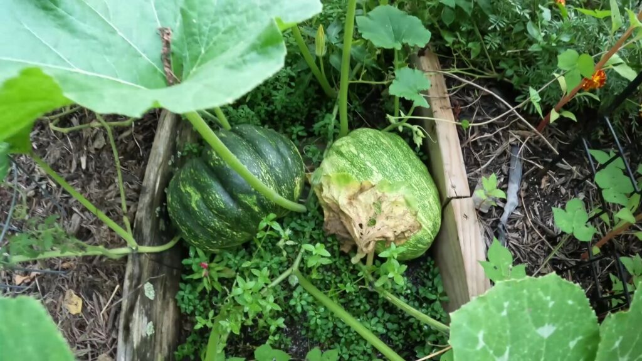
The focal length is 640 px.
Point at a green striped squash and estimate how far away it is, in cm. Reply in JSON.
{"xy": [227, 192], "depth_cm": 104.7}
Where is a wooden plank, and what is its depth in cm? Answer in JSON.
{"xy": [453, 197], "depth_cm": 108.1}
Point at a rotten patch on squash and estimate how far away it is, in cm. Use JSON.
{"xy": [365, 212], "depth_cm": 101.1}
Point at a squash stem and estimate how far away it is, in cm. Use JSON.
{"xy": [96, 252], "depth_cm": 99.2}
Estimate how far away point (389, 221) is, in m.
1.004
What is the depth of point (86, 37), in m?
0.787
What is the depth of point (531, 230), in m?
1.100
